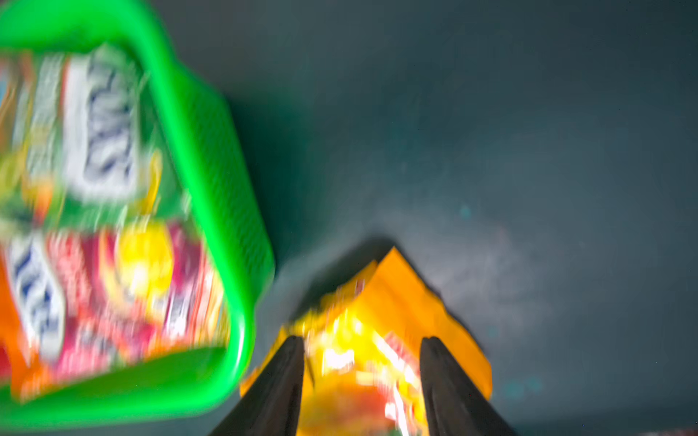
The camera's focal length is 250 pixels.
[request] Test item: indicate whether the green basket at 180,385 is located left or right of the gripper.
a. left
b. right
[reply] a.
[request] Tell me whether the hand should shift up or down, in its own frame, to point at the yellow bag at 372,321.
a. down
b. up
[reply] a.
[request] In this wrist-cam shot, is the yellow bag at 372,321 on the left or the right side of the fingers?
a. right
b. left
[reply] a.
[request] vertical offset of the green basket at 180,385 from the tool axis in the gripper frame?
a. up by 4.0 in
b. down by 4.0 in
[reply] b.
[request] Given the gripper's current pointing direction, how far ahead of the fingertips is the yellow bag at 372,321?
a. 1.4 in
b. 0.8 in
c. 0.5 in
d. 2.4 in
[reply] d.
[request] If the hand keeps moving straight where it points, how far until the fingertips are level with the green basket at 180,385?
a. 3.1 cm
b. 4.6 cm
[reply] b.
